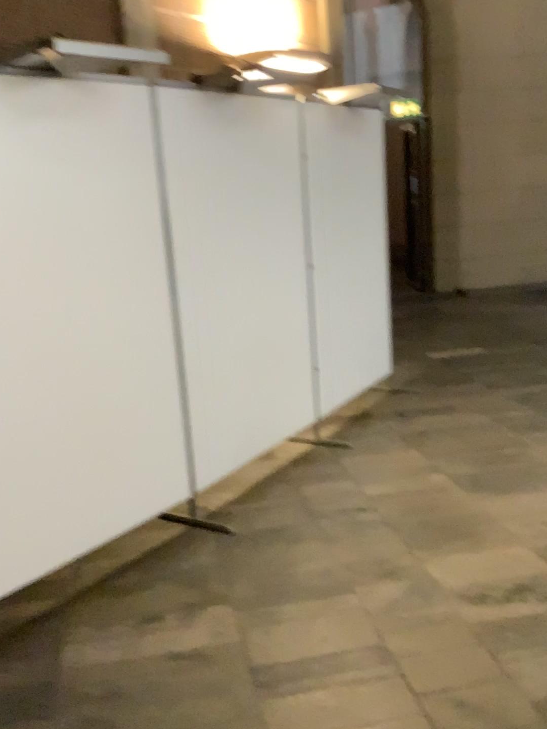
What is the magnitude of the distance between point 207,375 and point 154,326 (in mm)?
438

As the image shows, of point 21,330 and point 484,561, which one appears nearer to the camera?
point 21,330

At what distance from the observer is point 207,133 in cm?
372

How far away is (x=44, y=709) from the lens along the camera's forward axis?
2473 millimetres

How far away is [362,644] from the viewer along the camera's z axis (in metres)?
2.68

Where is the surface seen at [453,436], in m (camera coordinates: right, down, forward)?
(1.03, 0.41, 4.63)

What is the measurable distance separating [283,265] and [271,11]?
1591 mm

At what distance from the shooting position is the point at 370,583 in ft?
10.1

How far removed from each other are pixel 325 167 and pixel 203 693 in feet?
10.4

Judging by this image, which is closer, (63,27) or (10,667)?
(10,667)

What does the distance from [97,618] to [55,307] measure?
1.16 metres

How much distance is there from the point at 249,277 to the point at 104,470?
1284 mm

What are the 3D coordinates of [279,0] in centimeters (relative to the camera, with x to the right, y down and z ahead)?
(4, -219, 486)

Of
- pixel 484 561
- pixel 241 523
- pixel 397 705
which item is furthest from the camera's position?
pixel 241 523

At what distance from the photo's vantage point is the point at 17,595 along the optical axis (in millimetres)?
3049

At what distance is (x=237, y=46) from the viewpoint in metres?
4.37

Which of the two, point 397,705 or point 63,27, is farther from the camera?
point 63,27

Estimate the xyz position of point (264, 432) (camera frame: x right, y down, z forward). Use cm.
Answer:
(-5, 36, 431)

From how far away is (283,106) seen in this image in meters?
4.30

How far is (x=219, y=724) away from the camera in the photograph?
234 centimetres

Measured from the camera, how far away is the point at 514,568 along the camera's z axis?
3.10 meters

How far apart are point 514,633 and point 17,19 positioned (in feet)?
9.47

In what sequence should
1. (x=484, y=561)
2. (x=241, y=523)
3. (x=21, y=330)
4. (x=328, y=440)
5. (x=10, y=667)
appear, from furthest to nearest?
1. (x=328, y=440)
2. (x=241, y=523)
3. (x=484, y=561)
4. (x=21, y=330)
5. (x=10, y=667)
